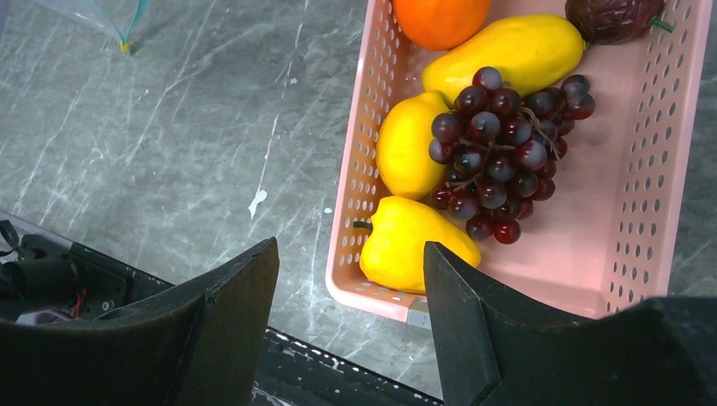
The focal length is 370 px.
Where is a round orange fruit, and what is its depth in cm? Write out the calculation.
Pixel: (439, 23)
Edges: (399, 25), (480, 25)
Span in the image = 480 - 399 = 81 px
True span ≈ 6.2 cm
Depth = focal length * true span / span in the image = 370 * 6.2 / 81 = 28.3 cm
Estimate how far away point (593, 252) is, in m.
0.29
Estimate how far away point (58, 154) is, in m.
0.50
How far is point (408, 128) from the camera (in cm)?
28.0
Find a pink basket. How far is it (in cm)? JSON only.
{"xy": [588, 260], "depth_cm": 29.1}
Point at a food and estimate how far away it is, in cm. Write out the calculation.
Pixel: (407, 224)
Edges: (372, 280), (445, 218)
Span in the image = sqrt((445 - 372)^2 + (280 - 218)^2) = 96 px
True span ≈ 7.2 cm
Depth = focal length * true span / span in the image = 370 * 7.2 / 96 = 27.8 cm
